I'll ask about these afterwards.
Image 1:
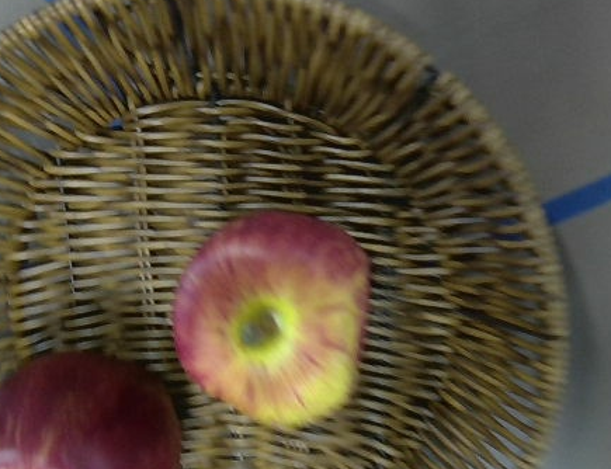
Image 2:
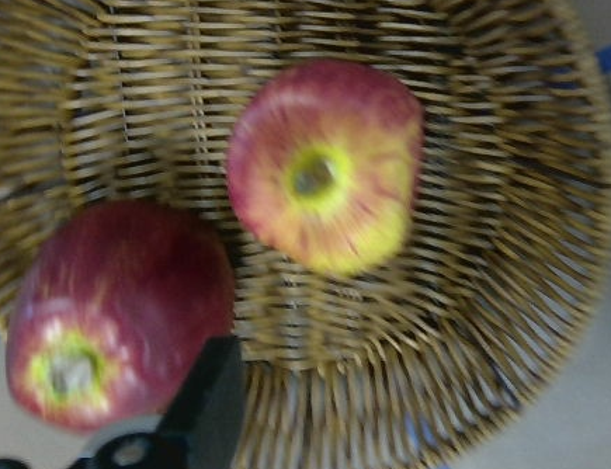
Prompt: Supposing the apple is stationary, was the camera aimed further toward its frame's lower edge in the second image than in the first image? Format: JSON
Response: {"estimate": "yes"}

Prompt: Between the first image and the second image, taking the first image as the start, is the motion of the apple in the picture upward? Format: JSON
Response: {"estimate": "yes"}

